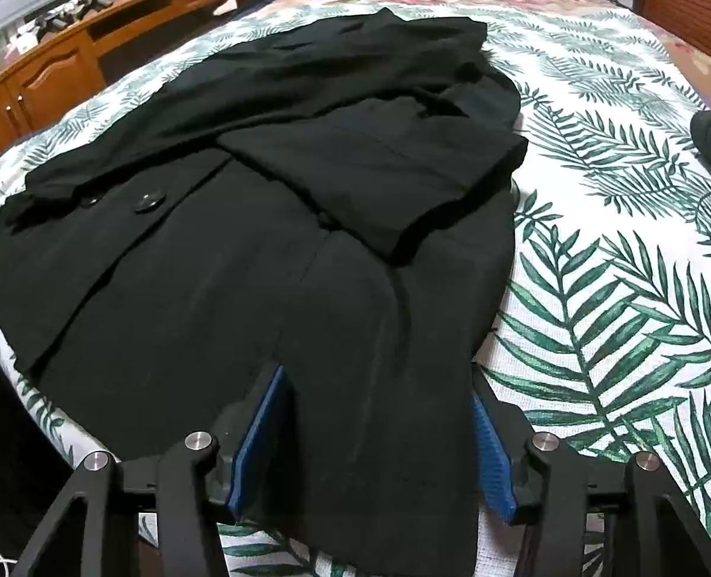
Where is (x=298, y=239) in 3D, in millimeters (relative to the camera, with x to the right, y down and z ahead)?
(-27, -23, 172)

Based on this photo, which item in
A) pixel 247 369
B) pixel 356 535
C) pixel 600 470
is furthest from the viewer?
pixel 247 369

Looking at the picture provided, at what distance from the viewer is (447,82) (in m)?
0.278

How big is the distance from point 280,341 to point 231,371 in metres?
0.022

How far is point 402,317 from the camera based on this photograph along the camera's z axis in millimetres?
135

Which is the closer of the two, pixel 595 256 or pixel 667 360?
pixel 667 360

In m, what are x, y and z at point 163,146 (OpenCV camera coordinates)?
(-0.162, -0.117, 0.260)

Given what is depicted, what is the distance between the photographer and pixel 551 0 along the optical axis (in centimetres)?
81.1

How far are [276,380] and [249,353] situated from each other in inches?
1.19

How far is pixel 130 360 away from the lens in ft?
0.456

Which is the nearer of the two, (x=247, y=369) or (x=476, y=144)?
(x=247, y=369)

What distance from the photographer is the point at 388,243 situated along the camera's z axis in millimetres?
154

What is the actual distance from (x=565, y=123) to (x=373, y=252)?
0.243 meters

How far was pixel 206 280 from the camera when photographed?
0.161 metres

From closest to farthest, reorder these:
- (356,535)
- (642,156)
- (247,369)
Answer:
(356,535)
(247,369)
(642,156)

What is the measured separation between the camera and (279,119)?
26.8cm

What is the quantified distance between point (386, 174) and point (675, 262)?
166 millimetres

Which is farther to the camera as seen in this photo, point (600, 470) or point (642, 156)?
point (642, 156)

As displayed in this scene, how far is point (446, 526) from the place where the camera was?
0.091 metres

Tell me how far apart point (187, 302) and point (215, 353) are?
3.3 centimetres

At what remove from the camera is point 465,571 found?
81 millimetres

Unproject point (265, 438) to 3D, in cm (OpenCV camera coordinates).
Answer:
(-2.5, 4.1, 9.2)
